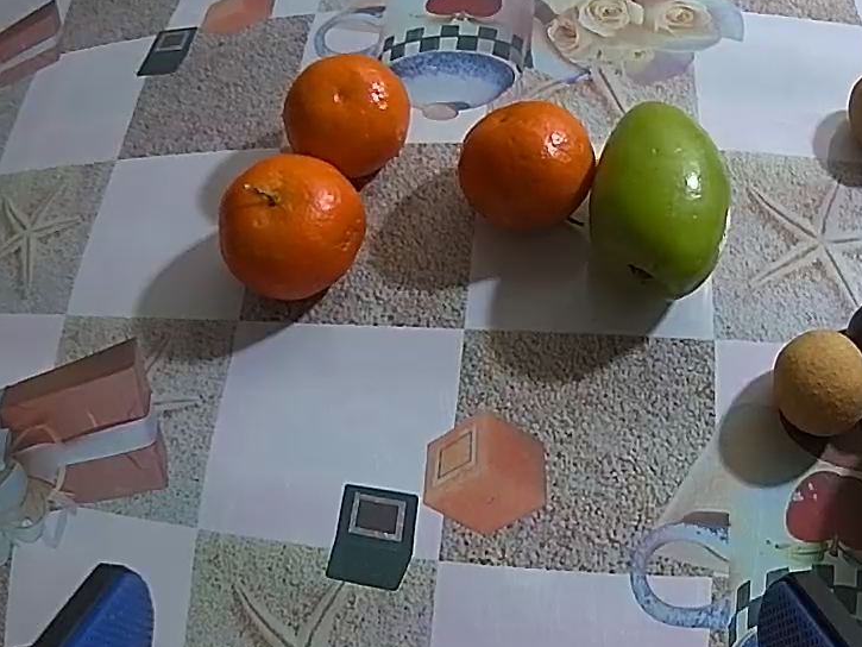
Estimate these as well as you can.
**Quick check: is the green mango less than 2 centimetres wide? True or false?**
False

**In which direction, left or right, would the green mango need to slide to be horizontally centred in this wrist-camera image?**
Left

